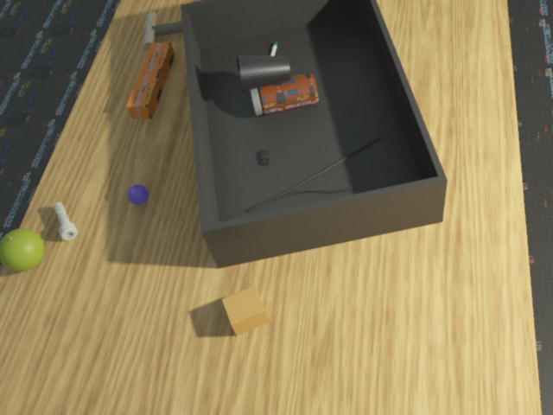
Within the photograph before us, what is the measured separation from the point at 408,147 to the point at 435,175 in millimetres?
180

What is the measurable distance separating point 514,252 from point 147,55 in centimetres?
88.0

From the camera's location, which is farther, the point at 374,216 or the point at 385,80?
the point at 385,80

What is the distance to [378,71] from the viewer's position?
1.31m

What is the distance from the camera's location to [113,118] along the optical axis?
135.9cm

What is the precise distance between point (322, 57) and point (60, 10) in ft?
7.37

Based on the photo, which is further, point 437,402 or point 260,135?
point 260,135

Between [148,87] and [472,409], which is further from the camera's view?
[148,87]

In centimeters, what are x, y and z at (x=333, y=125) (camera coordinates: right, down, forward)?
(11.4, -16.3, 124.5)

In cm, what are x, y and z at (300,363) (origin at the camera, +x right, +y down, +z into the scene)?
(3.7, 24.4, 97.8)

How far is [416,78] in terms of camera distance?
1.29 meters

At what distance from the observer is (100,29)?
3008 mm

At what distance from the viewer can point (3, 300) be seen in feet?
3.71

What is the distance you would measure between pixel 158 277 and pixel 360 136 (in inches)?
18.52

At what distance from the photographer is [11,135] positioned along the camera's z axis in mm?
2679

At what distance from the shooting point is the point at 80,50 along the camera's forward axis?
2.94 meters

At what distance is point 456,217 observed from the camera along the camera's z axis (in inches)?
42.73
